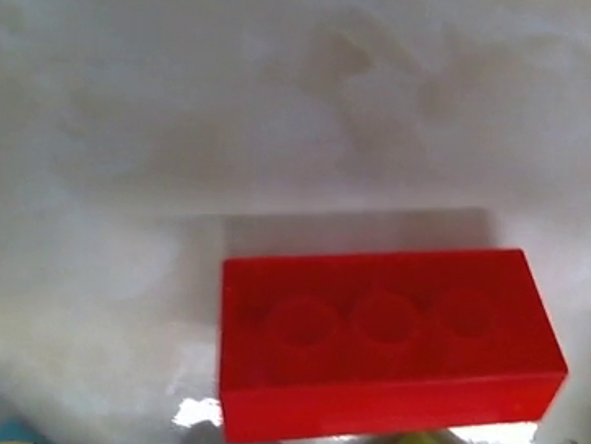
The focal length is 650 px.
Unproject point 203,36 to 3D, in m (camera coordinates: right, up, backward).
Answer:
(-0.018, 0.037, -0.134)

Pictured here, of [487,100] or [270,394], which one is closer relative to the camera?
[270,394]

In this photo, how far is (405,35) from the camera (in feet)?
0.442

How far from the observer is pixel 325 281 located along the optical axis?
5.00 inches

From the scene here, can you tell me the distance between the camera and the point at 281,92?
0.136m

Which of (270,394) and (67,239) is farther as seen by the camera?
(67,239)

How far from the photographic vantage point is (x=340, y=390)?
0.369ft

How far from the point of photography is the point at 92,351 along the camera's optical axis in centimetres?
14.5

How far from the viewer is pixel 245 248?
142mm

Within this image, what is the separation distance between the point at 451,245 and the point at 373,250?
18 mm

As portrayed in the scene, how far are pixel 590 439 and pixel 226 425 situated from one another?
97 millimetres

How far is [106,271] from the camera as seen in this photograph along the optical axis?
0.142 m

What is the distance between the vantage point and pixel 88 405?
0.147 meters

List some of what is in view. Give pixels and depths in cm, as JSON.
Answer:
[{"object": "pale table", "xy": [340, 44], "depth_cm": 13.5}, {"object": "red rectangular brick", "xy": [386, 338], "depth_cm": 11.8}]

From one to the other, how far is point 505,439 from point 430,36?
3.85 inches

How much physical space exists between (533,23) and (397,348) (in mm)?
76

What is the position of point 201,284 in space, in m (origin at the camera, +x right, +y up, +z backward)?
(-0.020, -0.014, -0.143)
